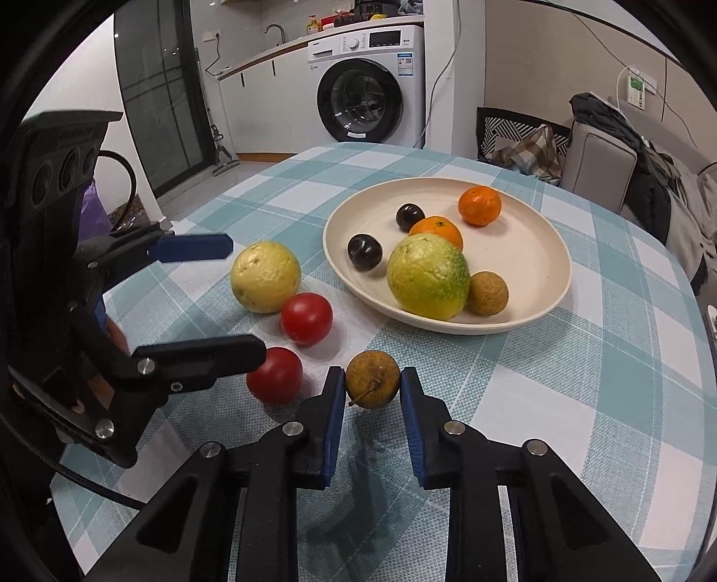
Side to side, the width of the red tomato @ (x=307, y=316) is about 3.0cm.
distance from the washing machine @ (x=367, y=75) to the red tomato @ (x=307, y=316) is roughly 130.1cm
When the red tomato @ (x=307, y=316) and the washing machine are compared by distance to the camera, the closer is the red tomato.
The distance from the camera to the cream plate is 21.3cm.
